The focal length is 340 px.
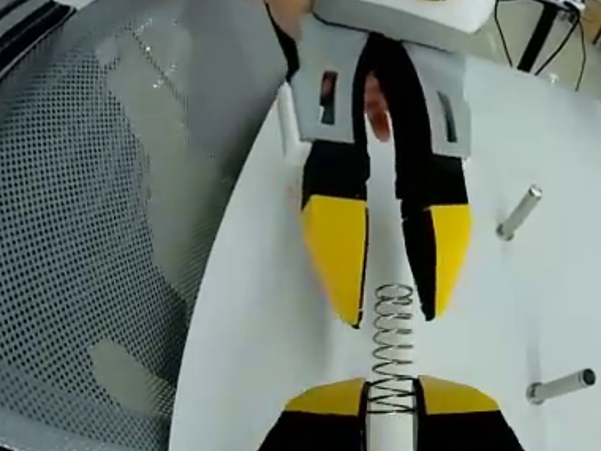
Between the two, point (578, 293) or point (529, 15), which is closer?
point (578, 293)

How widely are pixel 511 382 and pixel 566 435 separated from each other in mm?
65

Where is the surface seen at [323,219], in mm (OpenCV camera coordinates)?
(8, -2, 121)

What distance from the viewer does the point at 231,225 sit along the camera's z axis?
0.252 meters

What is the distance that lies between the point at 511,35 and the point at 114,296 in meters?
3.234

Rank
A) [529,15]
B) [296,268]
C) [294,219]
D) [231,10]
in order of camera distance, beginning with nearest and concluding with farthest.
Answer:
[296,268] → [294,219] → [231,10] → [529,15]

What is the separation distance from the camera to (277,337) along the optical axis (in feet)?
0.660

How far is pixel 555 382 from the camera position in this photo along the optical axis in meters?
0.141

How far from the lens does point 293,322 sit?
0.679 feet

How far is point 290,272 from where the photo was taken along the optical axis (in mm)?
228

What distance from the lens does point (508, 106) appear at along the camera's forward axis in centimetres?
35.1

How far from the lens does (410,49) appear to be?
13.6cm

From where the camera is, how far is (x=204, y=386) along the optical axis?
0.184 meters

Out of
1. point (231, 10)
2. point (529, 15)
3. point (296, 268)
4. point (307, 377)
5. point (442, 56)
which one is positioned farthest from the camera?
point (529, 15)

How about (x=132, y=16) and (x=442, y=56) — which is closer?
(x=442, y=56)

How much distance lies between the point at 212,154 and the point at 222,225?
0.082 metres

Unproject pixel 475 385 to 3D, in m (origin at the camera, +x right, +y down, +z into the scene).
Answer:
(0.106, 0.103, 0.173)

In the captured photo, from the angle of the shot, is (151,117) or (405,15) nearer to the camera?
(405,15)

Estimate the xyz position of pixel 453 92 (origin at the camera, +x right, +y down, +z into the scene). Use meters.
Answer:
(0.068, -0.064, 0.136)

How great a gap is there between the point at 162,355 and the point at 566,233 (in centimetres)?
35.6

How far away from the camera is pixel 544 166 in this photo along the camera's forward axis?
0.287 meters

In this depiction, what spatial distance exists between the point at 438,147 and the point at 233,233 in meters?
0.164

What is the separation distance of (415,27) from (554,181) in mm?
268
